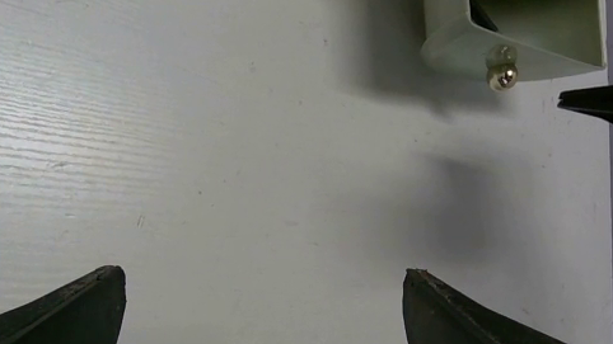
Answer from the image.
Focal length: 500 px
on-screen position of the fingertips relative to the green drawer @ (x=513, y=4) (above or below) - below
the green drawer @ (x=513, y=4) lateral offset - 0.212 m to the right
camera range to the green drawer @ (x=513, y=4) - 0.442 m
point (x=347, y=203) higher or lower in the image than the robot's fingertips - higher
